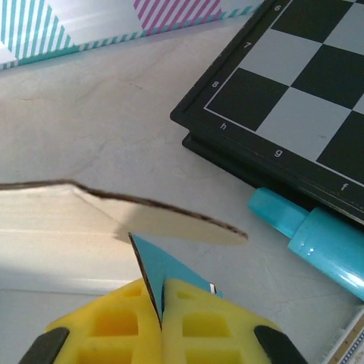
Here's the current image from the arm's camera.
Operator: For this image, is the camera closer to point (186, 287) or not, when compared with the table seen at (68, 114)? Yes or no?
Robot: yes
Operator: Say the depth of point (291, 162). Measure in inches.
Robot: 7.2 inches
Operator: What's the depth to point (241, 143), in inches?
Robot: 7.7 inches
